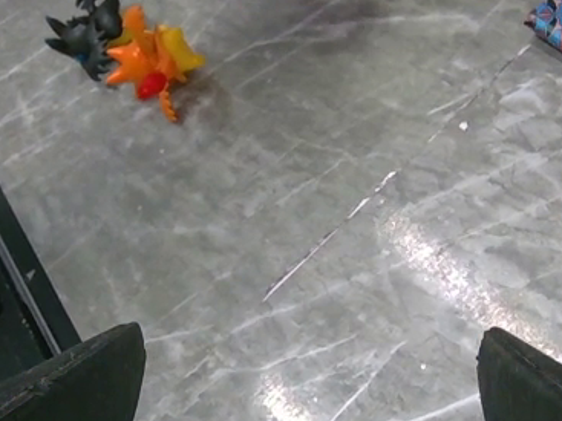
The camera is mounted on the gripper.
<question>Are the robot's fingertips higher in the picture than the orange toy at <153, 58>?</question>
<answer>No.</answer>
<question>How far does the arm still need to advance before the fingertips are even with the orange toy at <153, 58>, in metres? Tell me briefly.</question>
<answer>Something like 0.288 meters.</answer>
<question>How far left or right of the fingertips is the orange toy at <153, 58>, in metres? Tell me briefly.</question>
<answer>0.115 meters to the left, approximately.</answer>
